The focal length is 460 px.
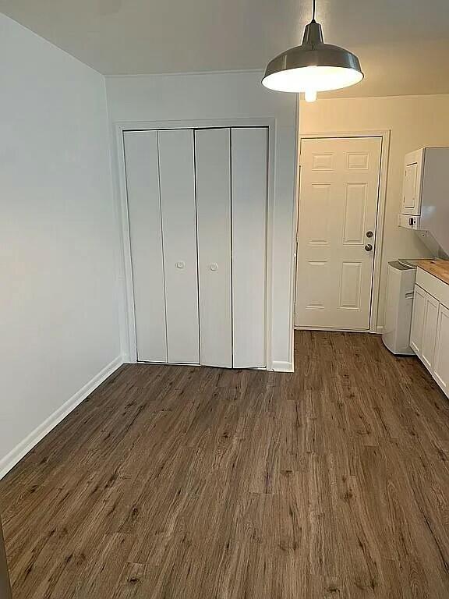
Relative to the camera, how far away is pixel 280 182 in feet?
12.4

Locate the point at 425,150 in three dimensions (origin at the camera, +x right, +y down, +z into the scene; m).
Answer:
(1.75, -1.31, 4.02)

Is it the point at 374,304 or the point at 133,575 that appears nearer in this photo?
the point at 133,575

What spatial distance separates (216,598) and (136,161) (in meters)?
3.28

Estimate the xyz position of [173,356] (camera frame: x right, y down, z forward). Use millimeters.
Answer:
(-479, 537, 4316)

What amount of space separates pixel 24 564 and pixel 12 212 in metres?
1.81

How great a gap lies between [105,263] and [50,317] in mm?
990

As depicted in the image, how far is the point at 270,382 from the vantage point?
3904 millimetres

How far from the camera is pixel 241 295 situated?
4.08m

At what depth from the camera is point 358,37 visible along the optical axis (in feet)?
9.21

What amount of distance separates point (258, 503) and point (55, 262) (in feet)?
6.56

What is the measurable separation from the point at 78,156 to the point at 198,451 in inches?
90.1

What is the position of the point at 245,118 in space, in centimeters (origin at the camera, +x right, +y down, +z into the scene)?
(17, -146, 372)

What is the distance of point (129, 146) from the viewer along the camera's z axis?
3.95 meters

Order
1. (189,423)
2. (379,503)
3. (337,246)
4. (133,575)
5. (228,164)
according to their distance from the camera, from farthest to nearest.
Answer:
1. (337,246)
2. (228,164)
3. (189,423)
4. (379,503)
5. (133,575)

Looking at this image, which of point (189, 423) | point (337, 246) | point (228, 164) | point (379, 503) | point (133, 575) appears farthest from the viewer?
point (337, 246)

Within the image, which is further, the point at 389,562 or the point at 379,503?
the point at 379,503

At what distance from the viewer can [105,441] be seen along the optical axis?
2994mm

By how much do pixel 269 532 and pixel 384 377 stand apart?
2210 millimetres

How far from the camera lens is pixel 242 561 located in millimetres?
2010

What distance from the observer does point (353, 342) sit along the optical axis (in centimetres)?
494

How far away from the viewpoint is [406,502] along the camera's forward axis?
93.3 inches
